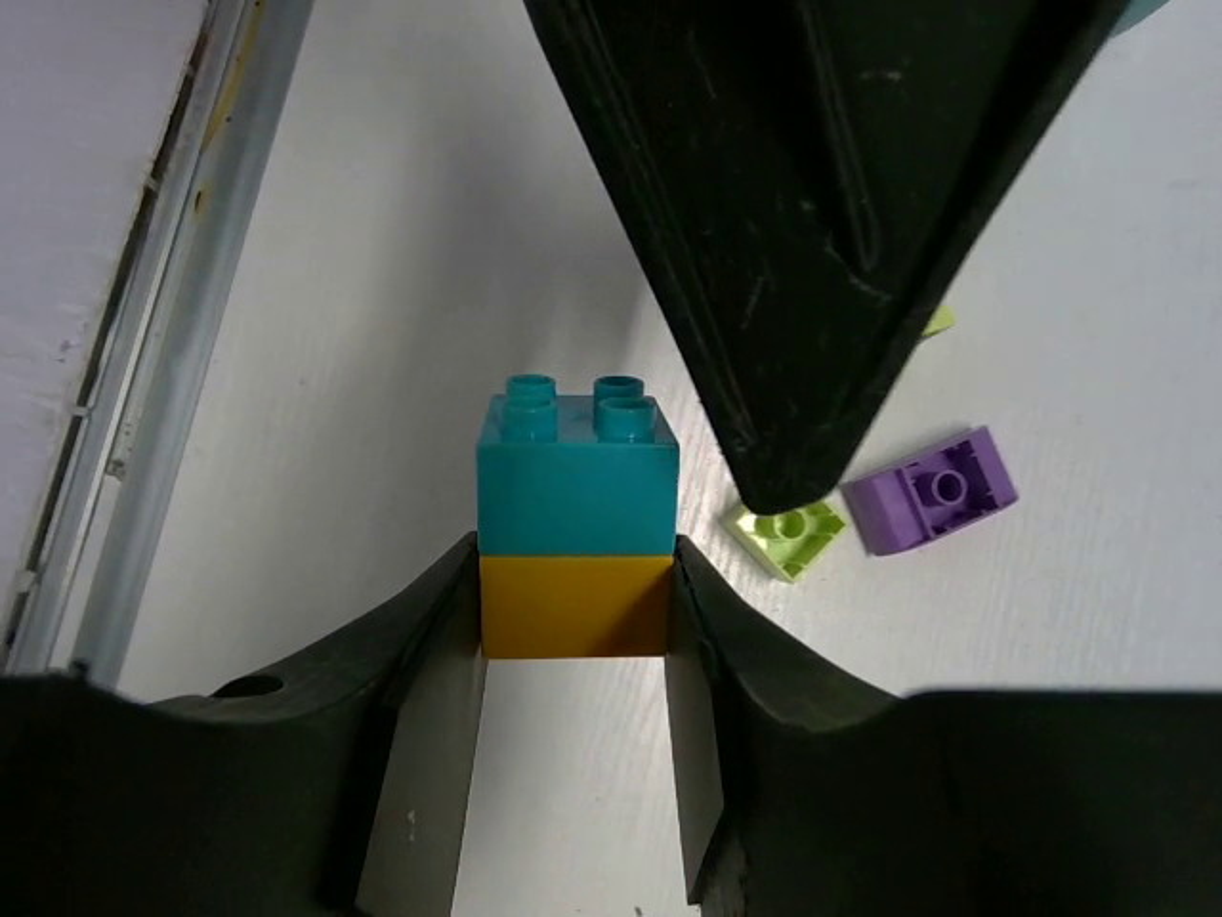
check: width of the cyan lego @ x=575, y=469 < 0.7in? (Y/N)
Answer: N.
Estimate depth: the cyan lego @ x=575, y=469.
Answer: Approximately 115mm.
